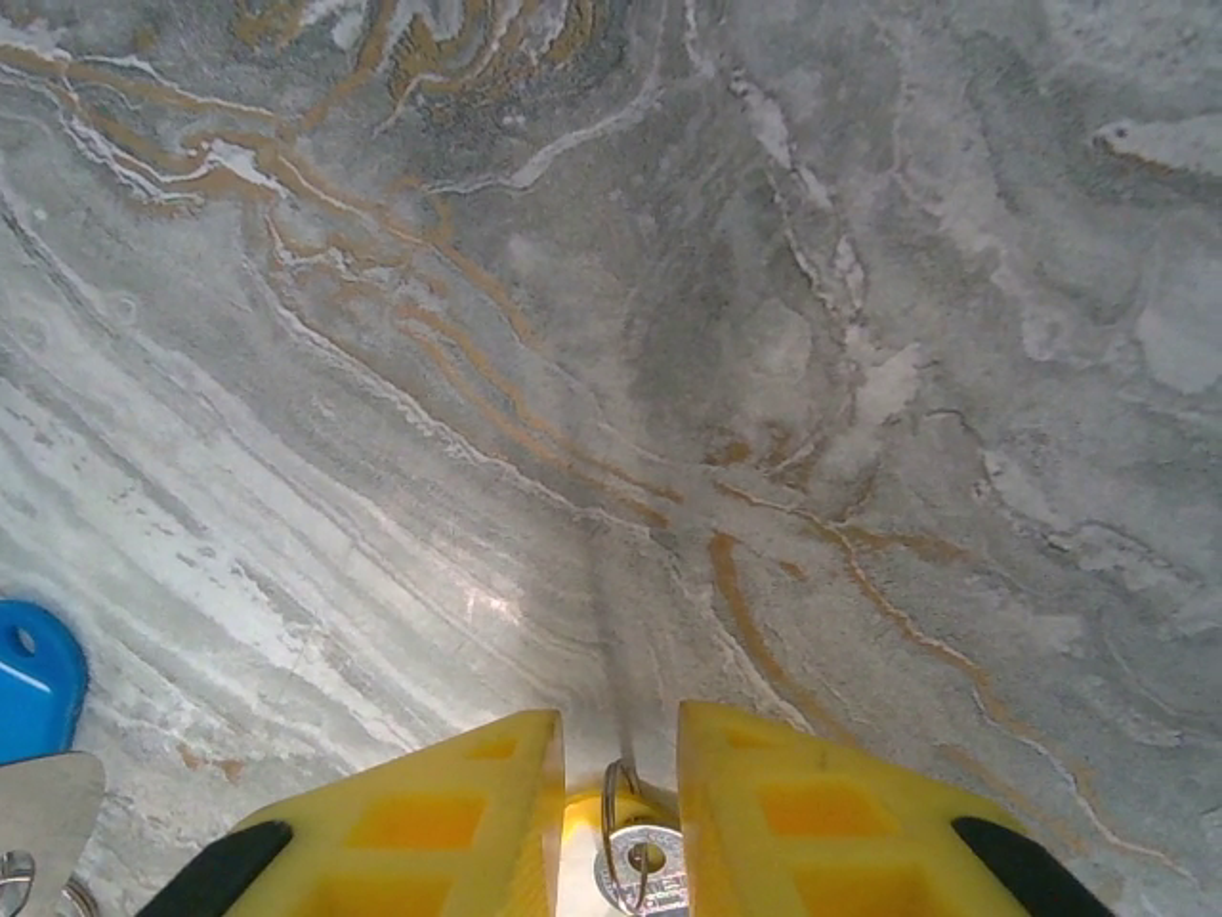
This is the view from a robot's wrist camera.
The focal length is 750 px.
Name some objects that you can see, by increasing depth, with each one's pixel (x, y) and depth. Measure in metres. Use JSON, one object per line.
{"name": "metal key ring", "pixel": [617, 768], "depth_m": 0.104}
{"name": "blue plastic key", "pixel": [42, 667], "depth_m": 0.116}

